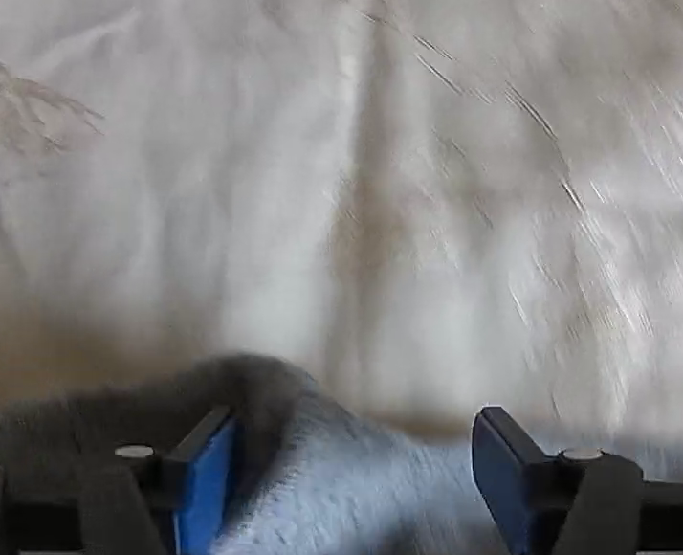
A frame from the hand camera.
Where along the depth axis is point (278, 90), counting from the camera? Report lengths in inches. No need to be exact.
9in
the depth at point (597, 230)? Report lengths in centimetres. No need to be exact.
23cm
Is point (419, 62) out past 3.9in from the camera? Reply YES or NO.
YES
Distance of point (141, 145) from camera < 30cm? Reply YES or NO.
YES
